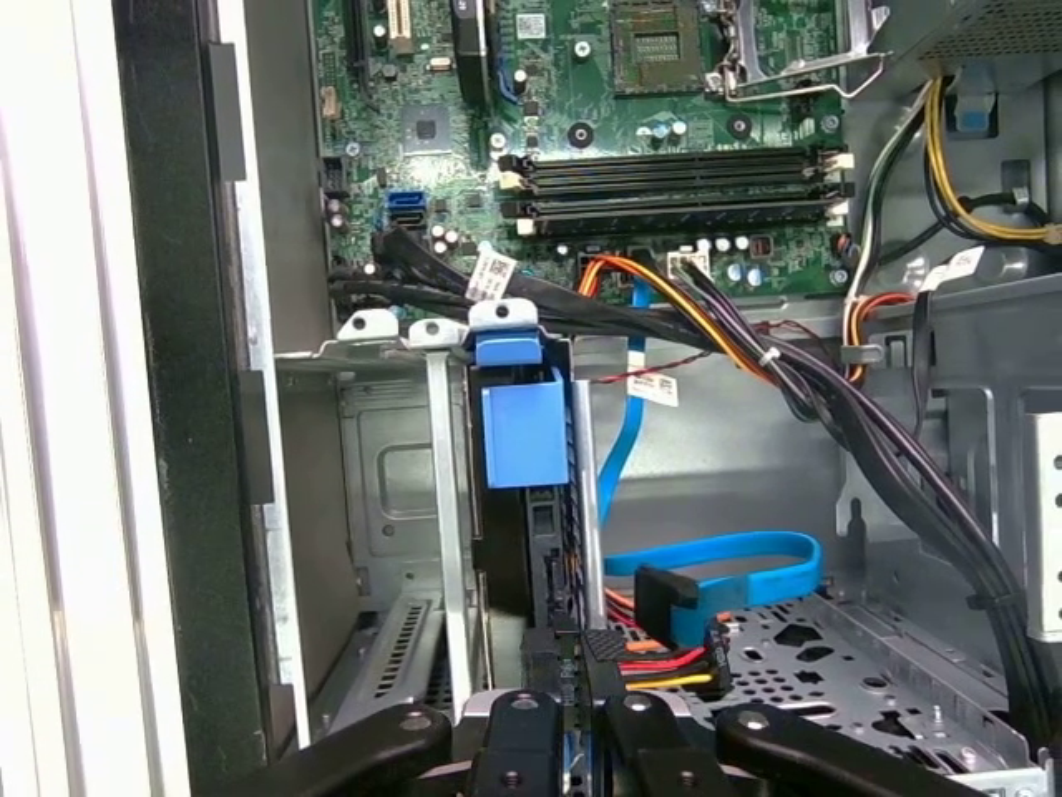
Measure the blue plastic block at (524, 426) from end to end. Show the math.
Physical size ≈ 2.5 cm
Opposite edges: (522, 386), (528, 485)
Size in the image = √((528 − 522)² + (485 − 386)²) = 99 px
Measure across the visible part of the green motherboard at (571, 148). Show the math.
Physical size ≈ 23.6 cm
Opposite edges: (322, 148), (835, 148)
Size in the image = 835 − 322 = 513 px
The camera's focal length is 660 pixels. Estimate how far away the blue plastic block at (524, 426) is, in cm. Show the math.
Distance = focal length × physical size / size in the image = 660 × 2.5 / 99 = 16.7 cm
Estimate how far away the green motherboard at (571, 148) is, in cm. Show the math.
Distance = focal length × physical size / size in the image = 660 × 23.6 / 513 = 30.4 cm
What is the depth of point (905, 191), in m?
0.32
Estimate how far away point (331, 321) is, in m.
0.30
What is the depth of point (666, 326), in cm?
26.0
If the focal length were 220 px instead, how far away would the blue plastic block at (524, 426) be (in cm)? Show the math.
Distance = focal length × physical size / size in the image = 220 × 2.5 / 99 = 5.6 cm
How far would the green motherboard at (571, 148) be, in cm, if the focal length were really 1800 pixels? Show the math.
Distance = focal length × physical size / size in the image = 1800 × 23.6 / 513 = 82.8 cm
